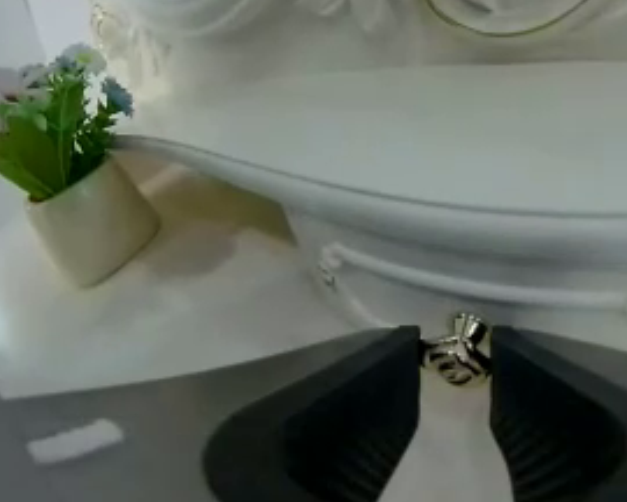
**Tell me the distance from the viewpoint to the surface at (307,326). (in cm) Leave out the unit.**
21.6

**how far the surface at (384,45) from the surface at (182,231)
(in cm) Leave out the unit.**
24.4

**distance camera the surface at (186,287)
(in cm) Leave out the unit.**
28.3

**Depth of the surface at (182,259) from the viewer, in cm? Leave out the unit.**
31.1

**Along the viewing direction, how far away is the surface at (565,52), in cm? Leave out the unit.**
12.6

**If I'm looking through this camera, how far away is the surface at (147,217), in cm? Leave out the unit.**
34.9

